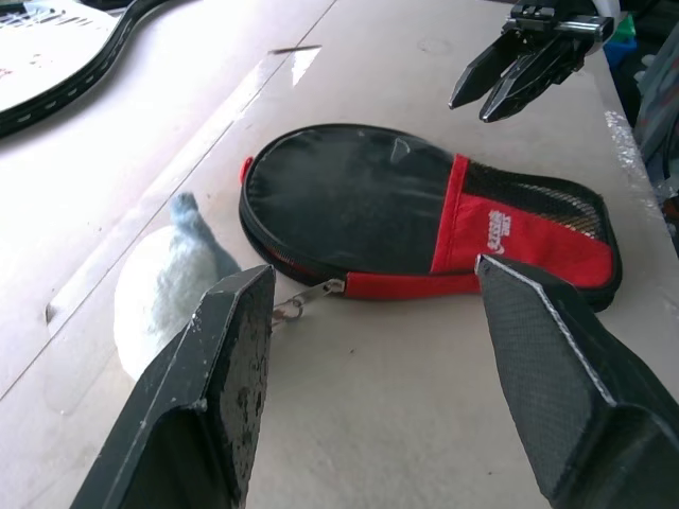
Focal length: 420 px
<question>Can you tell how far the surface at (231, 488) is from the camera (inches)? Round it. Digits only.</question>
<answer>3</answer>
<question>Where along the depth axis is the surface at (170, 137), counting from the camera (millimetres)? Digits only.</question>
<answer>375</answer>
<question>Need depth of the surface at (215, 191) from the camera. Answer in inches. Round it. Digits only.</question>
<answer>13</answer>
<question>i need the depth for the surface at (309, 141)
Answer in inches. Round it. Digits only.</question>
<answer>14</answer>
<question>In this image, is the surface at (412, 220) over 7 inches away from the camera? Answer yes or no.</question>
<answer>yes</answer>
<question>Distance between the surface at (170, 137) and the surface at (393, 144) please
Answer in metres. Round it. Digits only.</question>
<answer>0.20</answer>
